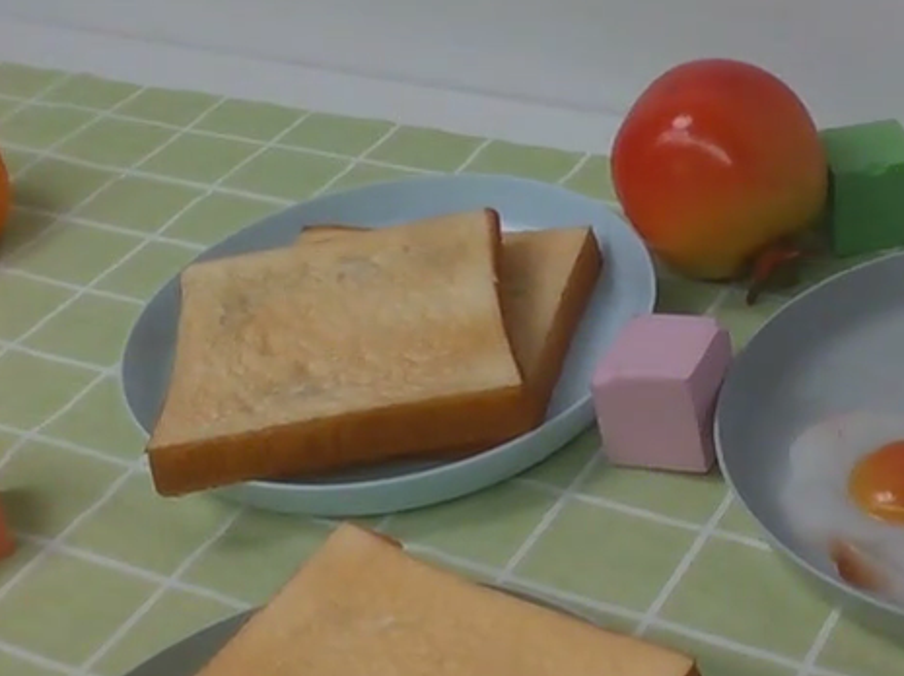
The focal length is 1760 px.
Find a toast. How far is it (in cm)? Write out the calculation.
Location: (347, 350)
Edges: (171, 377), (505, 323)
Apparent size = √((505 − 171)² + (377 − 323)²) = 338 px
Real size ≈ 10.9 cm
Depth = focal length × real size ÷ apparent size = 1760 × 10.9 ÷ 338 = 56.8 cm
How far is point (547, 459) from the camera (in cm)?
56.8
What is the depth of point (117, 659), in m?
0.515
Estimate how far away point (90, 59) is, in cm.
88.6
